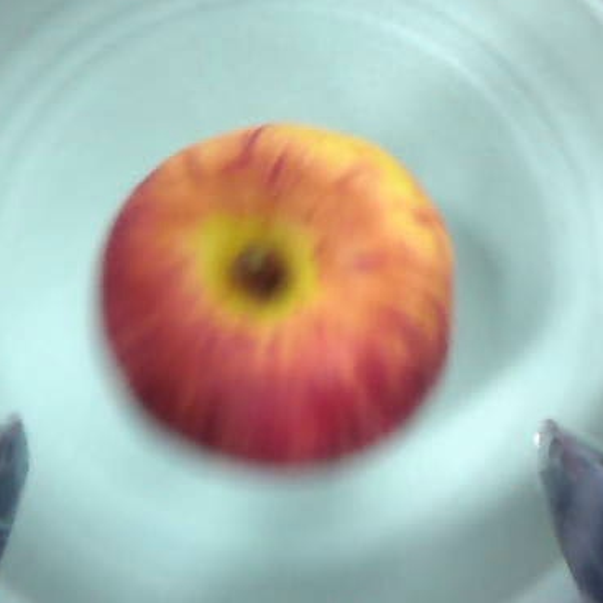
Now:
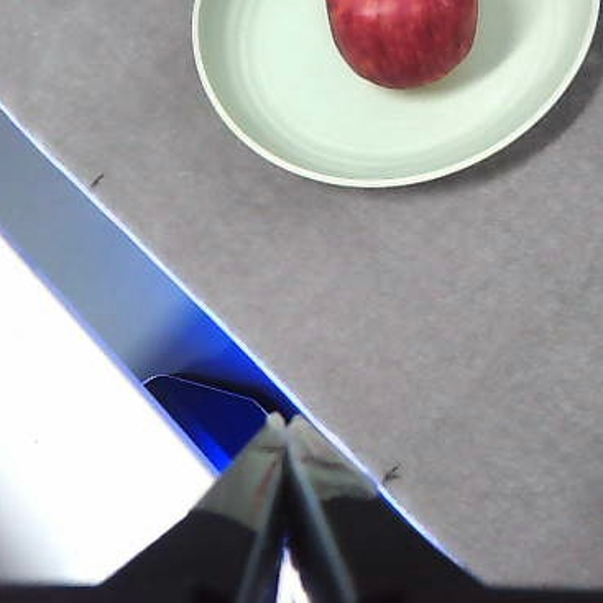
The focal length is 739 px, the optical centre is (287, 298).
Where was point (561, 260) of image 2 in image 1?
out of view
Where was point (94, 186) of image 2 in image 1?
out of view
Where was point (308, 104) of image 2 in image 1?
[86, 409]
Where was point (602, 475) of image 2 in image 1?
out of view
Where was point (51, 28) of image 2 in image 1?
out of view
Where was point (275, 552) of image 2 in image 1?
on the gripper
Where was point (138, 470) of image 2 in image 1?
out of view
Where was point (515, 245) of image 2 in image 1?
out of view
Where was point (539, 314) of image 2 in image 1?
out of view
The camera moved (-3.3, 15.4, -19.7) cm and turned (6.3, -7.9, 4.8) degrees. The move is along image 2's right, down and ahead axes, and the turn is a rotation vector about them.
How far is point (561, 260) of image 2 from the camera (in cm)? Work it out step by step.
In image 1: out of view, so can't triangulate
Depth ≈ 34.0 cm
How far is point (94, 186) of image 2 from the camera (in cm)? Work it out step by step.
In image 1: out of view, so can't triangulate
Depth ≈ 39.8 cm
